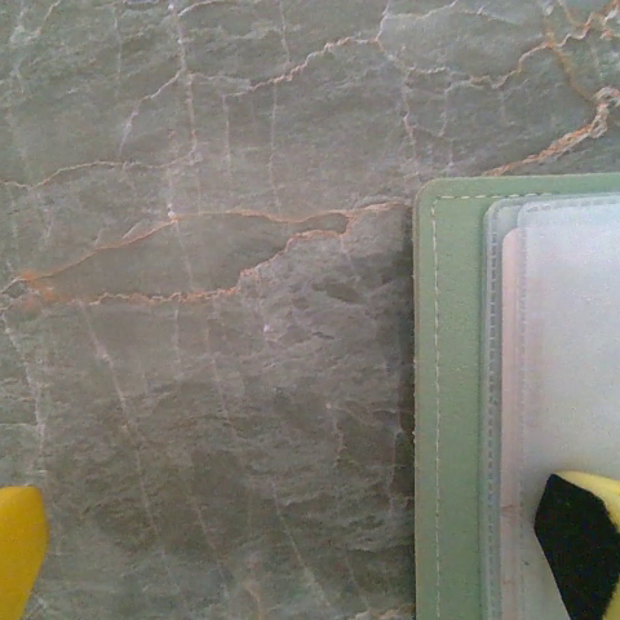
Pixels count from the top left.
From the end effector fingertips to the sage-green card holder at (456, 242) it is 5.7 cm.
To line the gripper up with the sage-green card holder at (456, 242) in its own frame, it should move 3.0 cm right and 4.2 cm up.
